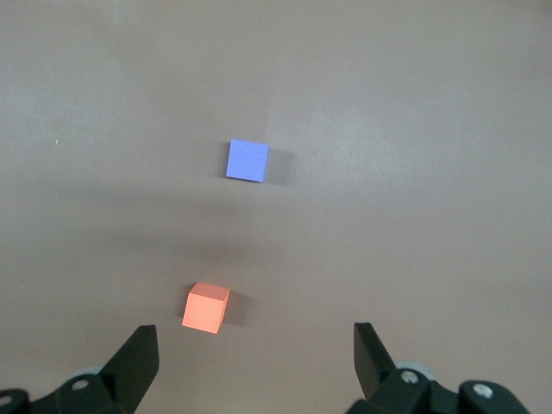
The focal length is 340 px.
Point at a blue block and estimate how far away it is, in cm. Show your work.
Pixel: (247, 159)
Opposite edges: (229, 157), (265, 163)
Size in the image = sqrt((265 - 229)**2 + (163 - 157)**2) = 36 px
True size ~ 5.9 cm
Depth = focal length * true size / size in the image = 340 * 5.9 / 36 = 55.7 cm
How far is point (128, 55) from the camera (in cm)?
57.6
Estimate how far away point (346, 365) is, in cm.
63.5
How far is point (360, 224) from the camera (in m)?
0.60
